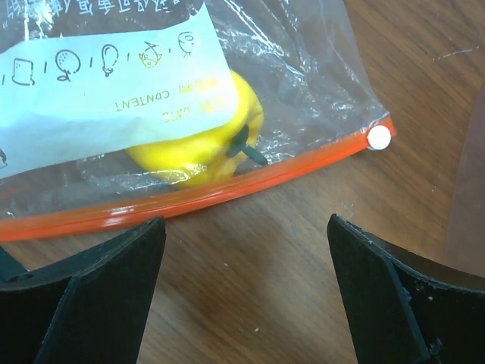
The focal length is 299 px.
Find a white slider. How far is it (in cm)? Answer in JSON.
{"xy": [378, 137], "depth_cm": 21.3}
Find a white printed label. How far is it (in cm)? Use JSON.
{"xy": [106, 99], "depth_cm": 13.6}
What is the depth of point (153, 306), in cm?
19.6
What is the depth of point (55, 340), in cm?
6.6
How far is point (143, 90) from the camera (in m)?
0.141
